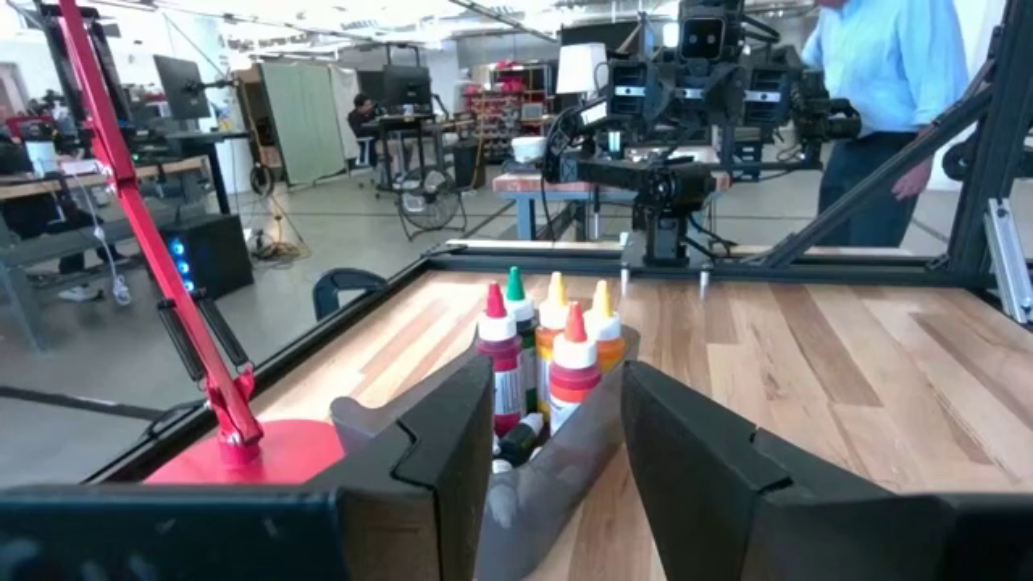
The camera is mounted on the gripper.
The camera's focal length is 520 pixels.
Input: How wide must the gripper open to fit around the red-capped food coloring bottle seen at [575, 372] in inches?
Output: 1.3 inches
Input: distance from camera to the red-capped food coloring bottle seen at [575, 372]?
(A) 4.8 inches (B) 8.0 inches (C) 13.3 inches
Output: C
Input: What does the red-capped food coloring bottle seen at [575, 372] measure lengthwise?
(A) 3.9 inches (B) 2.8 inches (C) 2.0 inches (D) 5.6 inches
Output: B
